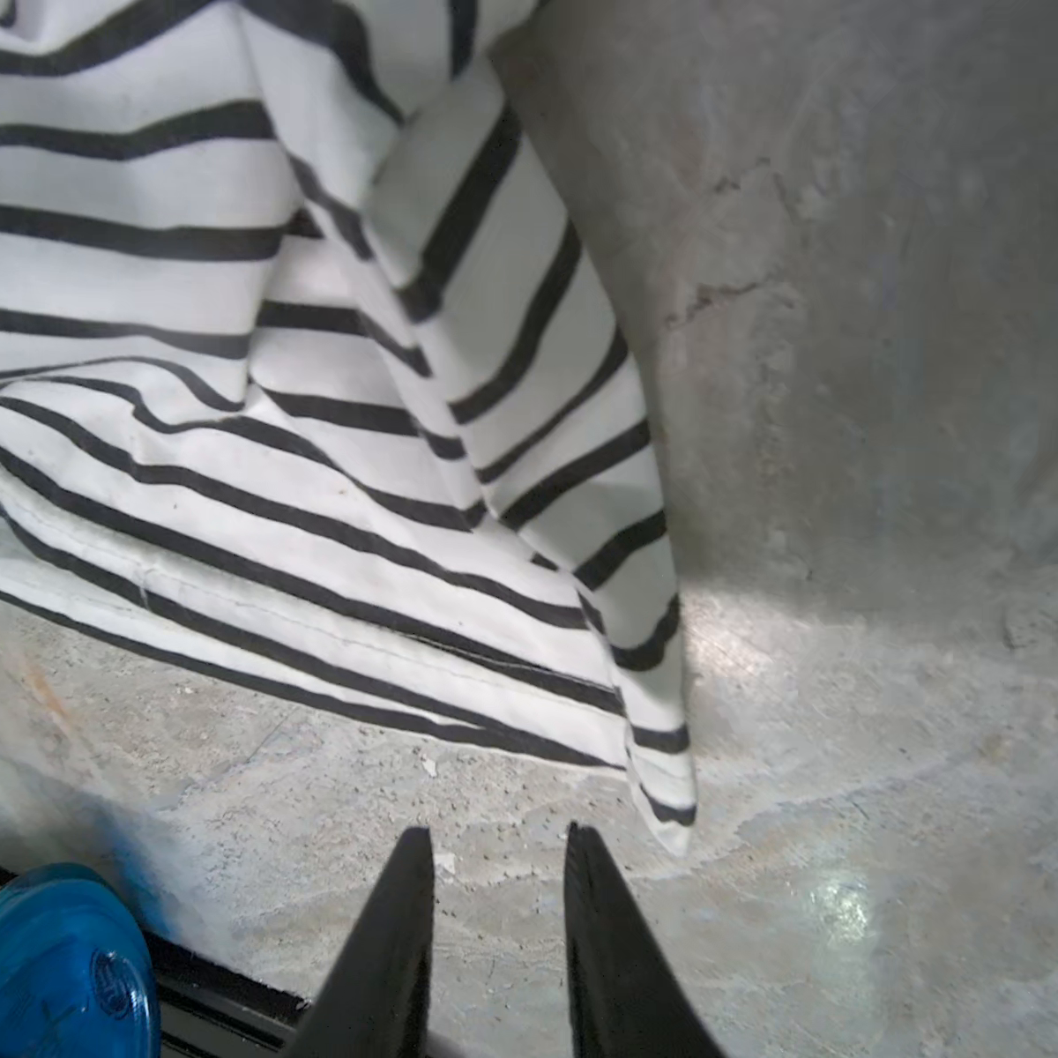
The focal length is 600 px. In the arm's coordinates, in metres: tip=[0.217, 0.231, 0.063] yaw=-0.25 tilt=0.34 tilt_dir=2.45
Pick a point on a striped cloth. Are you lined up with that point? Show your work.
Striped cloth: pixel (135, 292)
Where the gripper would land: (556, 664)
Gap right in the picture ≈ -0.074 m
Gap up in the picture ≈ 0.081 m
Picture right, in the arm's axes = (cos(yaw), sin(yaw)) = (cos(-0.25), sin(-0.25)) = (0.969, -0.247)
Picture up, in the arm's axes = (-sin(yaw), cos(yaw)) = (0.247, 0.969)
Move = gap right × picture right + gap up × picture up = -0.074 × (0.969, -0.247) + 0.081 × (0.247, 0.969) = (-0.052, 0.097) m
Target = tip + move = (0.217, 0.231) + (-0.052, 0.097) = (0.165, 0.328) m
Length of the move = √((-0.052)² + 0.097²) = 0.110 m
Lined up (within 0.02 m)? 0.110 ≥ 0.02, so no
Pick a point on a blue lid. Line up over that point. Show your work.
Blue lid: pixel (35, 982)
Where the gripper would land: (556, 664)
Gap right in the picture ≈ -0.163 m
Gap up in the picture ≈ -0.119 m
Picture right, in the arm's axes = (cos(yaw), sin(yaw)) = (cos(-0.25), sin(-0.25)) = (0.969, -0.247)
Picture up, in the arm's axes = (-sin(yaw), cos(yaw)) = (0.247, 0.969)
Move = gap right × picture right + gap up × picture up = -0.163 × (0.969, -0.247) + (-0.119) × (0.247, 0.969) = (-0.187, -0.075) m
Target = tip + move = (0.217, 0.231) + (-0.187, -0.075) = (0.030, 0.156) m
Length of the move = √((-0.187)² + (-0.075)²) = 0.201 m
Lined up to begin with (within 0.02 m)? 0.201 ≥ 0.02, so no
